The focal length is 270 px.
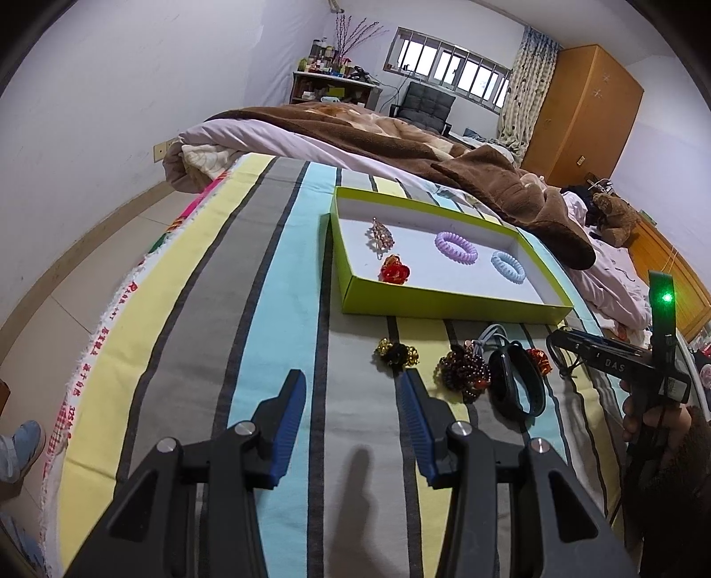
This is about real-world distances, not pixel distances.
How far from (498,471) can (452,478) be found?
0.015m

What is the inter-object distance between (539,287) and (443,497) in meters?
0.300

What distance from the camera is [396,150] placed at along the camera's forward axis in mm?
702

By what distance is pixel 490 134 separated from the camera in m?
2.009

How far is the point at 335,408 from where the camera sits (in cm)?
14.6

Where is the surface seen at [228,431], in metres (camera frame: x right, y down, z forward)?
(-0.038, 0.038, 0.071)

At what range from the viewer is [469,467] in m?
0.059

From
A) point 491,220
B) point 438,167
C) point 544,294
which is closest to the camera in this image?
point 544,294

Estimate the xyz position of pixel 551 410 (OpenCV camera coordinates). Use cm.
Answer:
(17.3, 9.0, 17.7)

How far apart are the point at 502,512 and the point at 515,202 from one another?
0.732m

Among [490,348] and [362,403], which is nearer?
[362,403]

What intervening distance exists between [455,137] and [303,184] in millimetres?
2280

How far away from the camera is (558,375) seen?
0.209 m

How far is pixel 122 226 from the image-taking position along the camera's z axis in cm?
90.4

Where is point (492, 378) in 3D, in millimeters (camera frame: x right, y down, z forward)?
(106, 54, 180)

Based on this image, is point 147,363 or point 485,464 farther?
point 147,363

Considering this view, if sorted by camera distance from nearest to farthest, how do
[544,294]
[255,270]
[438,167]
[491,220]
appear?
[255,270]
[544,294]
[491,220]
[438,167]

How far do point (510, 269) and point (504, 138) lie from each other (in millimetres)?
2510

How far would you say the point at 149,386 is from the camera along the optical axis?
11.8cm

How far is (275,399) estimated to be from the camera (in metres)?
0.091

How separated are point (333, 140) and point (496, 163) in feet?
1.715

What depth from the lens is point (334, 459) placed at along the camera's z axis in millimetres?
126
